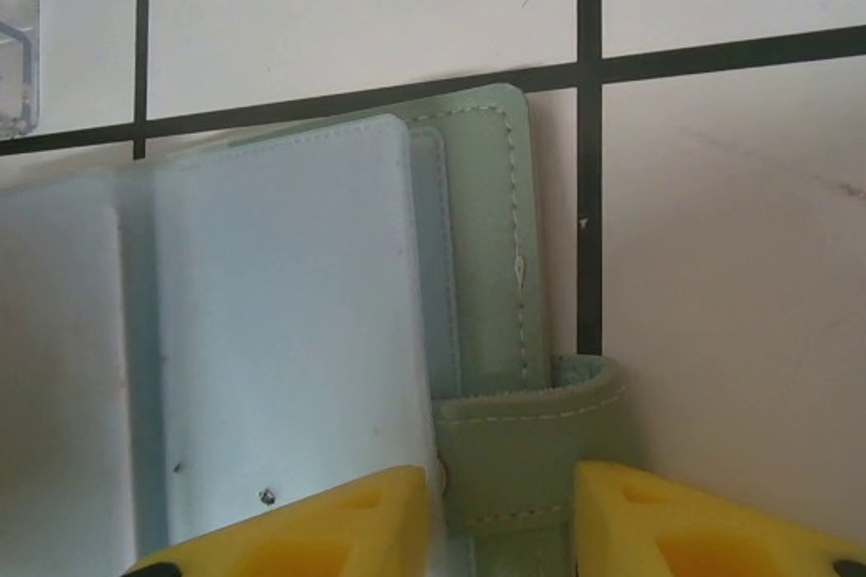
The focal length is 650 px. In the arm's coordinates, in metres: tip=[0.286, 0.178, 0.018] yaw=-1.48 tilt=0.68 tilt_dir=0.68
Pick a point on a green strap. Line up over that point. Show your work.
Green strap: pixel (522, 434)
Where the gripper would land: (502, 499)
Offset right in the picture ~ 0.004 m
Offset up in the picture ~ 0.010 m
Picture right, in the arm's axes = (cos(yaw), sin(yaw)) = (cos(-1.48), sin(-1.48)) = (0.091, -0.996)
Picture up, in the arm's axes = (-sin(yaw), cos(yaw)) = (0.996, 0.091)
Move = offset right * picture right + offset up * picture up = 0.004 * (0.091, -0.996) + 0.010 * (0.996, 0.091) = (0.010, -0.003) m
Goal = tip + move = (0.286, 0.178) + (0.010, -0.003) = (0.296, 0.175) m
Distance to move = sqrt(0.010**2 + (-0.003)**2) = 0.010 m
Lined up already (within 0.02 m)? 0.010 < 0.02, so yes
